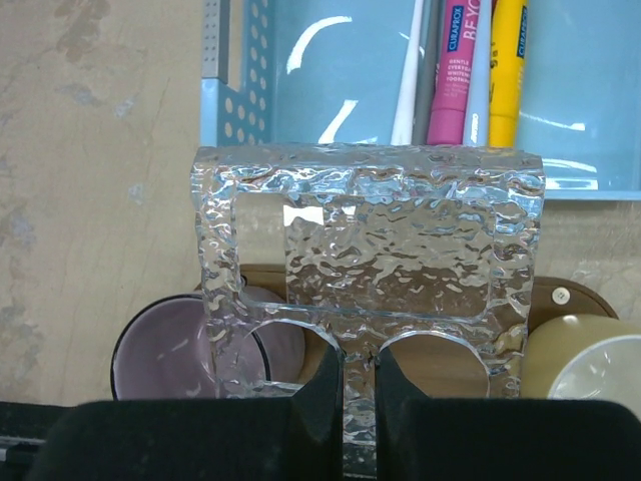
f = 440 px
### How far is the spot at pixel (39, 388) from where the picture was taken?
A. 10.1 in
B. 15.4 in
B

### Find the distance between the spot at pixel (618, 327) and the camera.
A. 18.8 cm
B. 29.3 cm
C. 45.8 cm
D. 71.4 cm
A

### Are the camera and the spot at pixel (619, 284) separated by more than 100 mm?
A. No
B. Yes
B

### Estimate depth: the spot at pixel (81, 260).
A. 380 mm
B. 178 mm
A

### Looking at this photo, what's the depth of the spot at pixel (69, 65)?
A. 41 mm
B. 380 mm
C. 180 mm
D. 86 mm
B

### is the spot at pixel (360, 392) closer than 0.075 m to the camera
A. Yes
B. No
B

